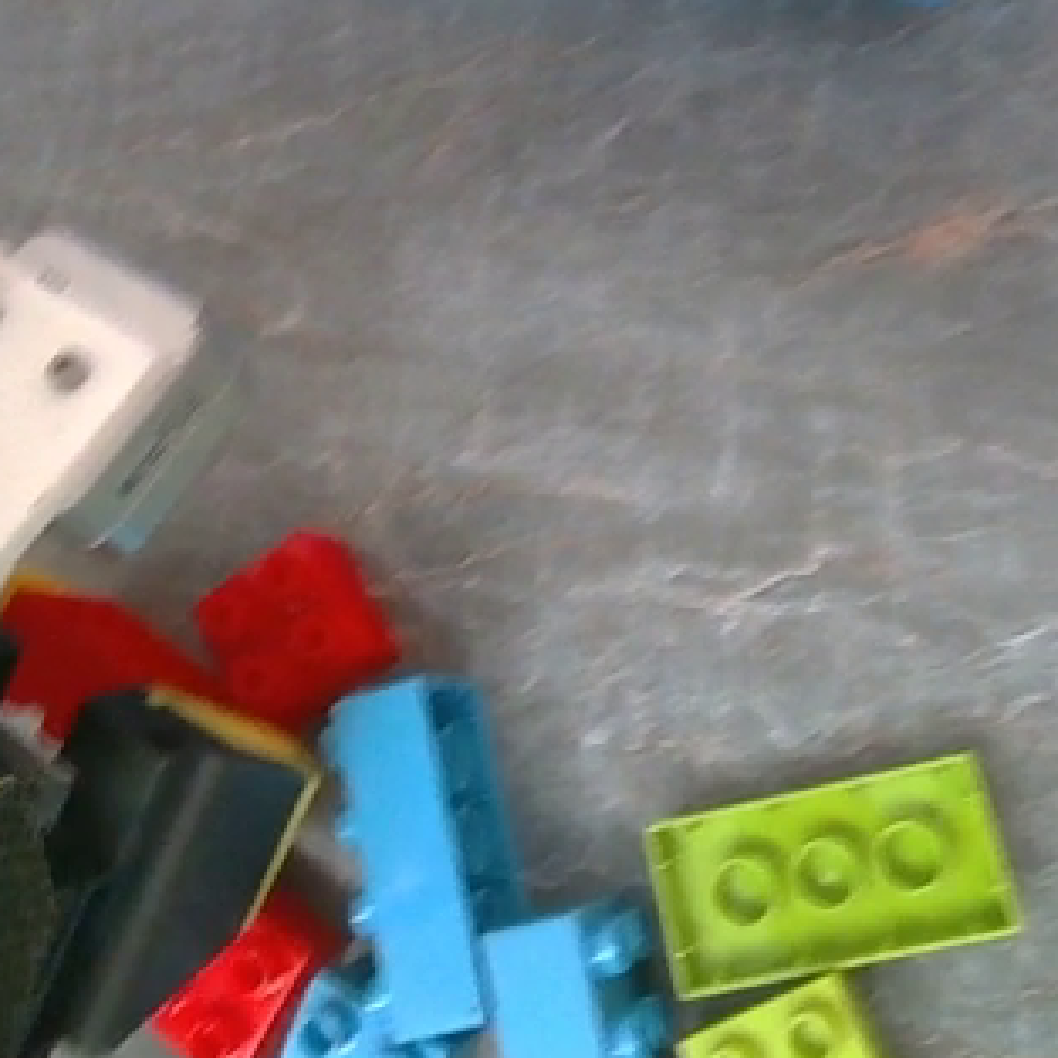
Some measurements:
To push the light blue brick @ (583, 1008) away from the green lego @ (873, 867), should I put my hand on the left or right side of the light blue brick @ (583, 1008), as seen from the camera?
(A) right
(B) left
(A) right
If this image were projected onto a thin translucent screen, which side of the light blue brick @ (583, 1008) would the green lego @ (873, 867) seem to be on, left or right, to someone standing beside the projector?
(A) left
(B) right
(B) right
